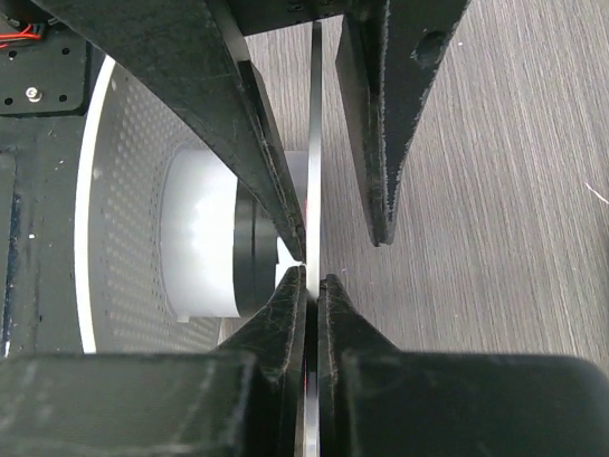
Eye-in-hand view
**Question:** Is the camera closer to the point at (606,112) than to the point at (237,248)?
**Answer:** no

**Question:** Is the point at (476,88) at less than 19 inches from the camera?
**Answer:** yes

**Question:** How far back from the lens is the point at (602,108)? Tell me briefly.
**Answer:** The depth at the point at (602,108) is 13.3 inches.

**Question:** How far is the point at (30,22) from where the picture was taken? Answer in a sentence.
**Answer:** The point at (30,22) lies at roughly 13.3 inches from the camera.

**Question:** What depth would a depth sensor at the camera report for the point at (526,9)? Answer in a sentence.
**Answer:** The distance between the lens and the point at (526,9) is 14.1 inches.

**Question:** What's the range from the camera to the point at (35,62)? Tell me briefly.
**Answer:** The point at (35,62) is at a depth of 13.5 inches.

